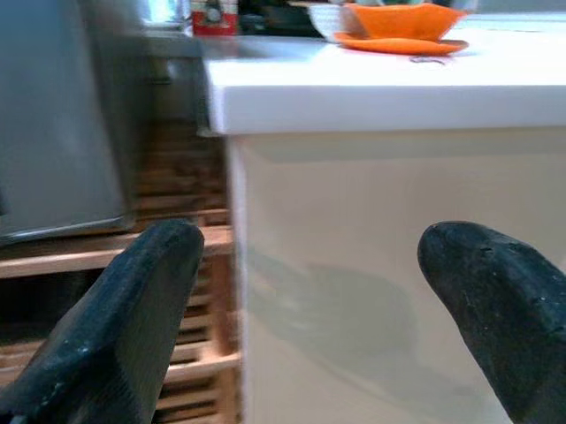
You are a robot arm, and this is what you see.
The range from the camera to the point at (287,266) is 353 mm.
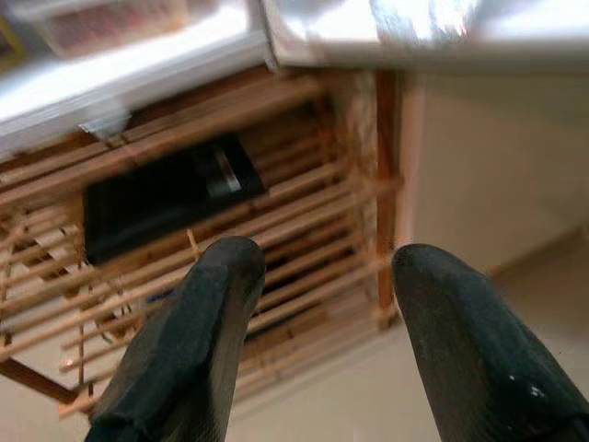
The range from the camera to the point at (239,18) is 382 mm.
